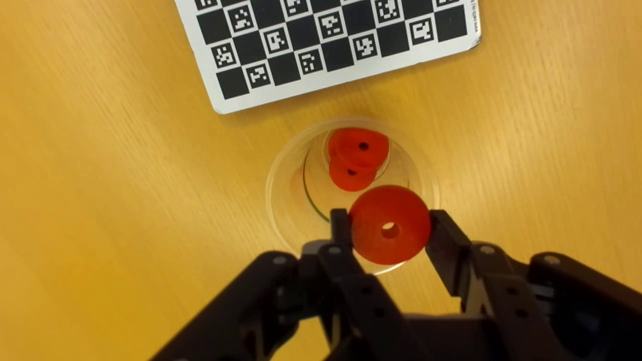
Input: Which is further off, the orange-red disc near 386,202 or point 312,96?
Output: It would be point 312,96.
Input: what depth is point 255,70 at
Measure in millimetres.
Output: It's 270 mm away.
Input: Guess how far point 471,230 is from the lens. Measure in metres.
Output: Around 0.312 m.
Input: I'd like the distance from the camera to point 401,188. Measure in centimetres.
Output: It's roughly 15.9 cm from the lens.
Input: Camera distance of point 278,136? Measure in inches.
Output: It's roughly 12.0 in from the lens.
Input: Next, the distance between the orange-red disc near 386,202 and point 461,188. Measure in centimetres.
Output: Roughly 16.8 cm in a straight line.
